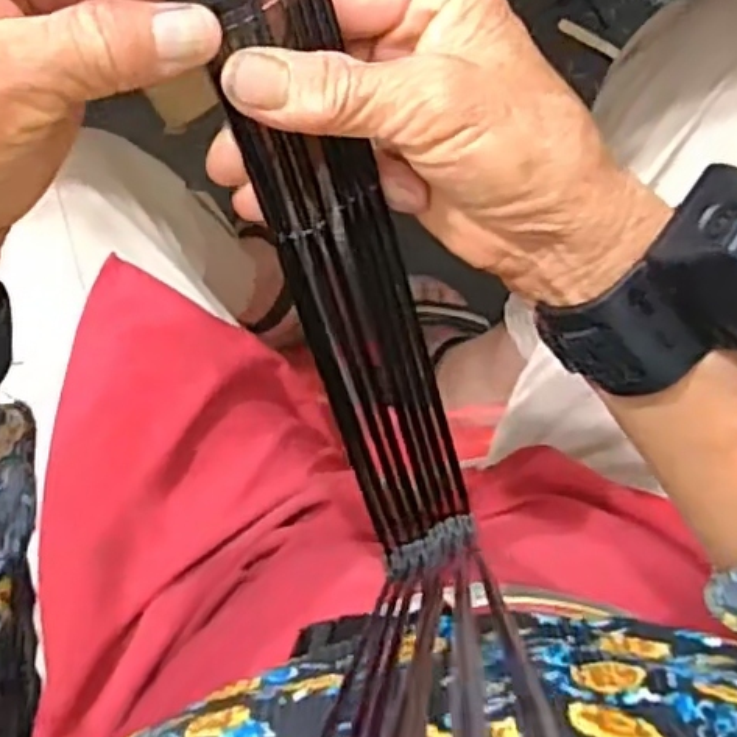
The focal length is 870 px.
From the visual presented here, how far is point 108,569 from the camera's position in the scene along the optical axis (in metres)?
0.458

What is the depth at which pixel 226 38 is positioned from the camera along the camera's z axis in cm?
22.7

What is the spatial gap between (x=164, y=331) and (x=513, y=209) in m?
0.284

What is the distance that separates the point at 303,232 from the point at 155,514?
243 millimetres

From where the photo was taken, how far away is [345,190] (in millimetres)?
271

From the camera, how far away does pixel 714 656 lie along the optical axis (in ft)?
0.905

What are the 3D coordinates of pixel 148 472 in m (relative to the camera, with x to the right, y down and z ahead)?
(-0.113, 0.047, 0.470)

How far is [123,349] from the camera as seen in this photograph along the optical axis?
481mm

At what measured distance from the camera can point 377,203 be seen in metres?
0.278

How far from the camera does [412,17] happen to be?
0.245 metres

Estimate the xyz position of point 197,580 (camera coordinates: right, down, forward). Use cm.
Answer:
(-8.2, 9.4, 45.1)

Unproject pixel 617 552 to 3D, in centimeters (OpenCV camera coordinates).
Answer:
(10.2, 6.9, 38.6)

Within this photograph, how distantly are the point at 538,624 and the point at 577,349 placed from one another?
0.087m

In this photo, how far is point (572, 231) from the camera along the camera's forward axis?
250 mm

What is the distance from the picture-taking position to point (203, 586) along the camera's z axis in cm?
44.4
